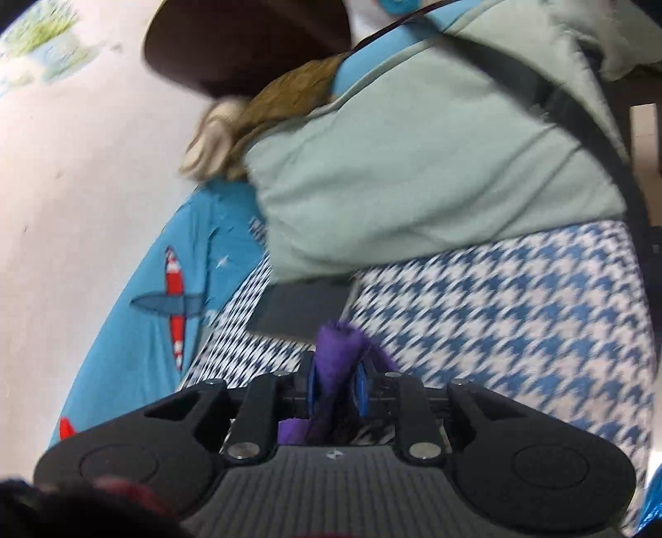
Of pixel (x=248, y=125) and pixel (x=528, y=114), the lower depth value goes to pixel (x=528, y=114).
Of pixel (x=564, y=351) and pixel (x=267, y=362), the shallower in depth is pixel (x=564, y=351).
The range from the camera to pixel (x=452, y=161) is 21.7 centimeters.
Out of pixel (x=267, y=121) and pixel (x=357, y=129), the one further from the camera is pixel (x=267, y=121).
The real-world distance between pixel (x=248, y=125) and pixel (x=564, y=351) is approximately 41.9 centimeters.
